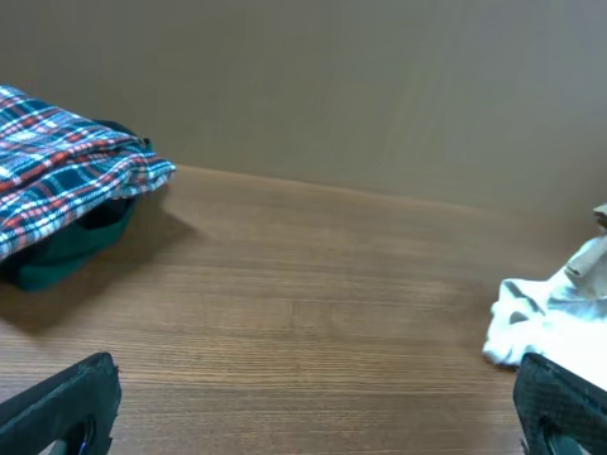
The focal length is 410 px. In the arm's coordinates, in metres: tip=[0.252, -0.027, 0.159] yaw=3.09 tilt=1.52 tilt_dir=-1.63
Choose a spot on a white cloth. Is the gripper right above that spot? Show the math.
White cloth: pixel (602, 336)
Spot straight below the gripper: below the image
Gap right in the image ≈ 0.314 m
Gap up in the image ≈ 0.232 m
Image right, in the arm's axes = (cos(yaw), sin(yaw)) = (cos(3.09), sin(3.09)) = (-0.999, 0.052)
Image up, in the arm's axes = (-sin(yaw), cos(yaw)) = (-0.052, -0.999)
Move = gap right · image right + gap up · image up = 0.314 · (-0.999, 0.052) + 0.232 · (-0.052, -0.999) = (-0.326, -0.215) m
New position = tip + move = (0.252, -0.027) + (-0.326, -0.215) = (-0.074, -0.242) m
Length of the move = √((-0.326)² + (-0.215)²) = 0.391 m
Lined up (within 0.02 m)? 0.391 ≥ 0.02, so no
